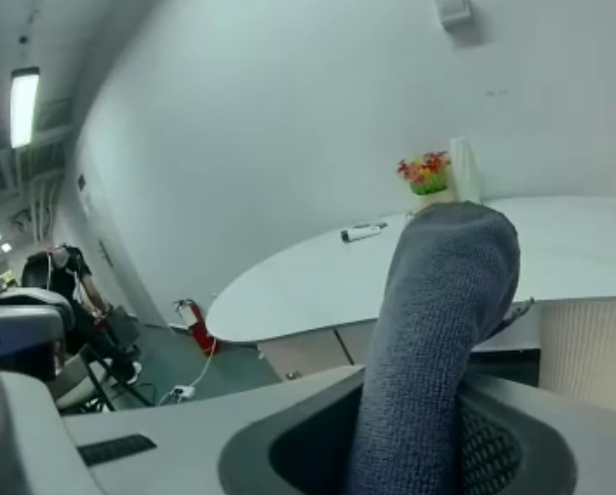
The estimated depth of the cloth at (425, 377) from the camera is 7.1 cm.
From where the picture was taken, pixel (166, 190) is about 170.5 cm away.
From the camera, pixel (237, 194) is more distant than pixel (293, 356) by 67.4 cm.
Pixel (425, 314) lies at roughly 7.9 cm from the camera.
